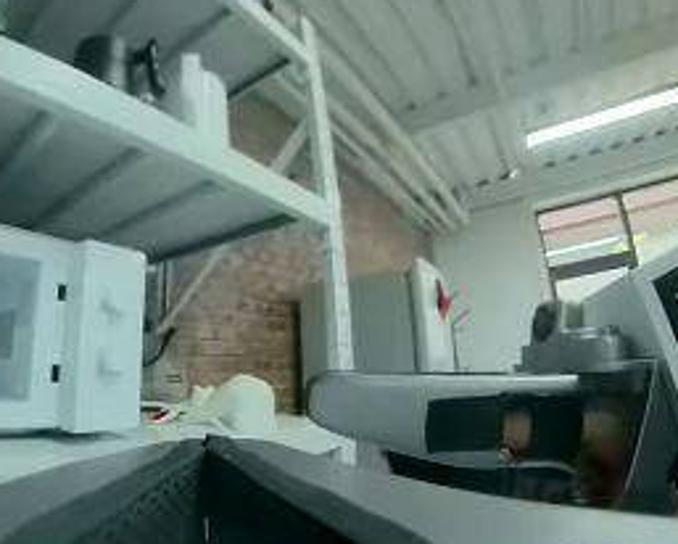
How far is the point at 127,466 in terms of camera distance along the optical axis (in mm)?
87

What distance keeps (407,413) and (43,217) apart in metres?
0.82

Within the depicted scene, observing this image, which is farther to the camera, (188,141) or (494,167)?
(494,167)

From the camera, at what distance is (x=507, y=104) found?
2700 mm

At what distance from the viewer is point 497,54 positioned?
2.44m

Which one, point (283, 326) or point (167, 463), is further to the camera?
point (283, 326)

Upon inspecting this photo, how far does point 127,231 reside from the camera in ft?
2.58

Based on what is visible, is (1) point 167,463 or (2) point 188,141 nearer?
(1) point 167,463

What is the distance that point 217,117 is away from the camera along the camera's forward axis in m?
0.70

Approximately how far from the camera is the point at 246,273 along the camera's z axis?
1591mm

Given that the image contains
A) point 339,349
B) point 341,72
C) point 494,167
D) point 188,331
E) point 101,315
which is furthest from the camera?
point 494,167

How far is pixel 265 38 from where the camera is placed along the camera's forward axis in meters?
0.81

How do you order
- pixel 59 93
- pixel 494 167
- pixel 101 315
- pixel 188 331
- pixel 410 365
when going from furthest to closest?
pixel 494 167 > pixel 410 365 > pixel 188 331 > pixel 101 315 > pixel 59 93

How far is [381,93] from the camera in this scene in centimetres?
270.0

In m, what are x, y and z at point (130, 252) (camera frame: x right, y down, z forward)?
(-0.282, -0.025, 0.495)

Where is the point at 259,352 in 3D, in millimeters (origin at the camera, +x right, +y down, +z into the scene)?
(-306, 329, 1593)

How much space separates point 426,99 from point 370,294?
1.80m

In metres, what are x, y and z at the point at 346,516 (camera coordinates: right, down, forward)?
(0.004, 0.046, 0.072)

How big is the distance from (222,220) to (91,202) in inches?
10.89

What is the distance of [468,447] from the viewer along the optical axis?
143mm

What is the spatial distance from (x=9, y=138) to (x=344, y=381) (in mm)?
564

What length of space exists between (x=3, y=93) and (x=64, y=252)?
0.22 metres

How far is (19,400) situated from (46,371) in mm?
48
